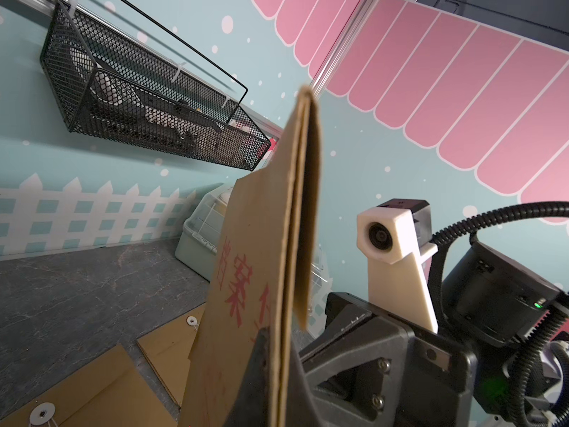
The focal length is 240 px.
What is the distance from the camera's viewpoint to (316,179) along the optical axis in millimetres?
84

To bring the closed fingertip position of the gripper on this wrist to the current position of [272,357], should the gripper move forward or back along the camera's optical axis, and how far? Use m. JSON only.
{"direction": "back", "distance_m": 0.024}

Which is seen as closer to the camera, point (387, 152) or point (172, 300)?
point (172, 300)

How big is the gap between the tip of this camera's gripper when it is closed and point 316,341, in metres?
0.069

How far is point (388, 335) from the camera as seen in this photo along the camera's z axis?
15.2 cm

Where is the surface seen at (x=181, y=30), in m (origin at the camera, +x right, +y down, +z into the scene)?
(-0.200, -0.333, 0.446)

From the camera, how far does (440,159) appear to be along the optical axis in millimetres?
681

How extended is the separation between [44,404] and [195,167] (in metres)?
0.519

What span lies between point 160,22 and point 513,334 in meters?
0.606

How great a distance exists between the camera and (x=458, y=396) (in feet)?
0.464

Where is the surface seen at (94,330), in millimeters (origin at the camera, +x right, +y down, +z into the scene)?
(-344, 196, 418)

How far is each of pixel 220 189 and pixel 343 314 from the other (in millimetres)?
590

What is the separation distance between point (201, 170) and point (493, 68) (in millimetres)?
819

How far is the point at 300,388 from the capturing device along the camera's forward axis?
0.067m

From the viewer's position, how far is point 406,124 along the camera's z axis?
0.721m

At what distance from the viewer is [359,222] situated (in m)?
0.181

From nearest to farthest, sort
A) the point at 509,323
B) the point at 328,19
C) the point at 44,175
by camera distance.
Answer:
the point at 509,323, the point at 44,175, the point at 328,19

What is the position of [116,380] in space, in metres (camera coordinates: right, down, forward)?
(-0.276, 0.255, 0.384)

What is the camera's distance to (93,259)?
517mm

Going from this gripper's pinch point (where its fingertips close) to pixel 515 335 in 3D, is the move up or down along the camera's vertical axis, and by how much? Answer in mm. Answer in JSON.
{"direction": "down", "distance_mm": 35}

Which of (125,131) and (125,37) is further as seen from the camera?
(125,37)

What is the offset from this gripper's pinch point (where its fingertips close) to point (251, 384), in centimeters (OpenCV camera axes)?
(-0.5, -0.3, -2.9)

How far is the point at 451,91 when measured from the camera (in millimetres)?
670

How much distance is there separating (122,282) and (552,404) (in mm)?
671

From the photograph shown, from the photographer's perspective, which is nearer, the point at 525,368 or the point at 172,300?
the point at 525,368

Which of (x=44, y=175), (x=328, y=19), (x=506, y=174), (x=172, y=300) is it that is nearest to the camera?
(x=44, y=175)

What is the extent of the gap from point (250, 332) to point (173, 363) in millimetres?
463
